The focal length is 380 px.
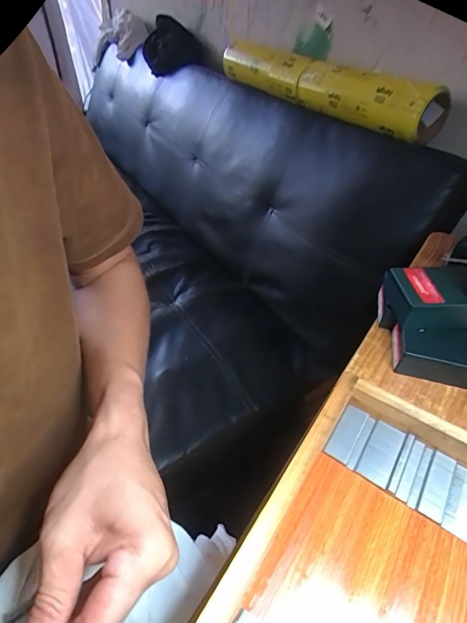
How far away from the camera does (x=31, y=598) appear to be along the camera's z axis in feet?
0.927

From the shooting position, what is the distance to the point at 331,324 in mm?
884

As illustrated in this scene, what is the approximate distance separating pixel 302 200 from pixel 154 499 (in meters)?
0.756

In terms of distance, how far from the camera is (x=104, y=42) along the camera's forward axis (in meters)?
1.675

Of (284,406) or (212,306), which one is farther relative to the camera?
(212,306)

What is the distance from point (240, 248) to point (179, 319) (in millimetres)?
312

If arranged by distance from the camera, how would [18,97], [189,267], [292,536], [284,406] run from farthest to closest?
[189,267]
[284,406]
[292,536]
[18,97]

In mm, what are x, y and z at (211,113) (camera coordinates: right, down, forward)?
(-66, -591, 1129)

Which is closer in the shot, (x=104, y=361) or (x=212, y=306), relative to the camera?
(x=104, y=361)

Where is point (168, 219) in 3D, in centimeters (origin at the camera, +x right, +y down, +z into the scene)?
(-23.2, -32.7, 134.9)

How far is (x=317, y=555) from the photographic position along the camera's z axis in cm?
24.9

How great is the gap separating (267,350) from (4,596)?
0.662m

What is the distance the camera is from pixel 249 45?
105.4cm

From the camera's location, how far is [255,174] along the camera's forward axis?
997mm

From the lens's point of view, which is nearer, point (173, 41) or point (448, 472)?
point (448, 472)

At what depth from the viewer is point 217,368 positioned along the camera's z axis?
31.25 inches

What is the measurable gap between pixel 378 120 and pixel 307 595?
793 mm

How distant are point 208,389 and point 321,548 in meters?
0.537

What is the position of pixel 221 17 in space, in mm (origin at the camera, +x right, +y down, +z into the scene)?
(-38, -905, 1167)

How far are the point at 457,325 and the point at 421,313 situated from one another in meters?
0.044

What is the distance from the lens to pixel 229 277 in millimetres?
1141

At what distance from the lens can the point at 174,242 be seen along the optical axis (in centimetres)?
131.8

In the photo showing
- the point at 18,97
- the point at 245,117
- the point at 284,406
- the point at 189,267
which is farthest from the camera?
the point at 189,267
